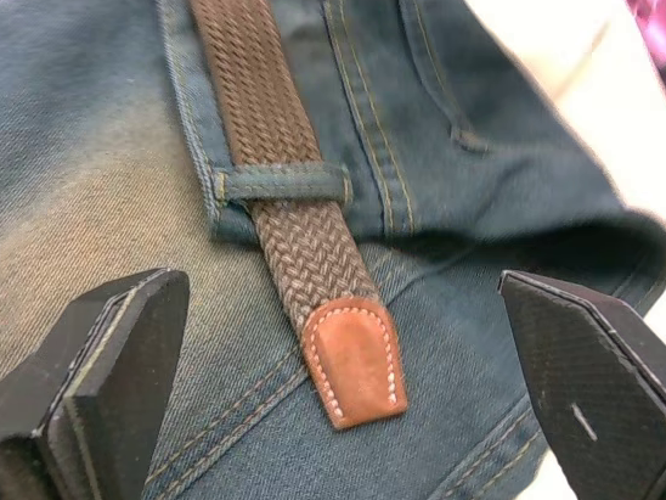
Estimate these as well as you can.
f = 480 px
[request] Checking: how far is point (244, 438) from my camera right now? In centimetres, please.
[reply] 12.2 centimetres
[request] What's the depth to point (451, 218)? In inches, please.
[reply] 6.3 inches
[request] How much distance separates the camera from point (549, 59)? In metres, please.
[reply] 0.314 metres
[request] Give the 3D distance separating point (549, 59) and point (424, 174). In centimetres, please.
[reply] 20.3 centimetres
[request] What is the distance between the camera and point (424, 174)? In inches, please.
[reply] 6.7 inches
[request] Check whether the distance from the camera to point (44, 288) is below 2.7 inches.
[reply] no
